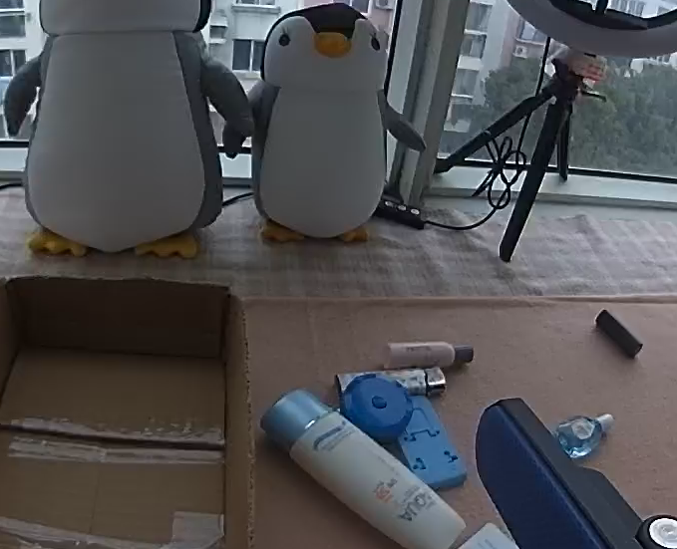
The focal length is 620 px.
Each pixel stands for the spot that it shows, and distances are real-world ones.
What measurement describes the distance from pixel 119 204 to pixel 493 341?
1.101 ft

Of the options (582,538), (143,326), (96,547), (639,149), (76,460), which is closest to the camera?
(582,538)

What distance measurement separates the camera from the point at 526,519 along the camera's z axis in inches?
3.68

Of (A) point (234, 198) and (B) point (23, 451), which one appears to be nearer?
(B) point (23, 451)

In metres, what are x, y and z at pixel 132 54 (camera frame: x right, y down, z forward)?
(-0.156, -0.170, 0.432)

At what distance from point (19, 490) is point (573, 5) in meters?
0.576

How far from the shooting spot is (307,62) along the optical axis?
19.06 inches

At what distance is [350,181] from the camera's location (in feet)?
1.798

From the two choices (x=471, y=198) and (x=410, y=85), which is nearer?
(x=410, y=85)

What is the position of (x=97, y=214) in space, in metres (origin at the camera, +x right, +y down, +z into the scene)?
(-0.202, -0.049, 0.487)

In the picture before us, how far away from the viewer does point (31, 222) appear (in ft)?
1.756

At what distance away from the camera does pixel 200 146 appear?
0.507 m

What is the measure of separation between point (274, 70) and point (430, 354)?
0.266 m

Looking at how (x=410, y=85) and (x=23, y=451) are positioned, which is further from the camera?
(x=410, y=85)

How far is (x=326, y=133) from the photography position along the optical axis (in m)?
0.518

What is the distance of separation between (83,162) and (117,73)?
0.266 ft

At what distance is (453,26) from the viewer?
21.80 inches

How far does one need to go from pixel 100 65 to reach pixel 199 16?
0.315 feet

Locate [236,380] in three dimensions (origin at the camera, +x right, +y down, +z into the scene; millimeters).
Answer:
(-61, 65, 371)

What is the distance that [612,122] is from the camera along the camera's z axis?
0.722 m

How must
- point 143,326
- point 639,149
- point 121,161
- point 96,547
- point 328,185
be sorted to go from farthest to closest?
point 639,149
point 328,185
point 121,161
point 143,326
point 96,547

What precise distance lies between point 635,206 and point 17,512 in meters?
0.769

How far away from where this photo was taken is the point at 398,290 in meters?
0.545
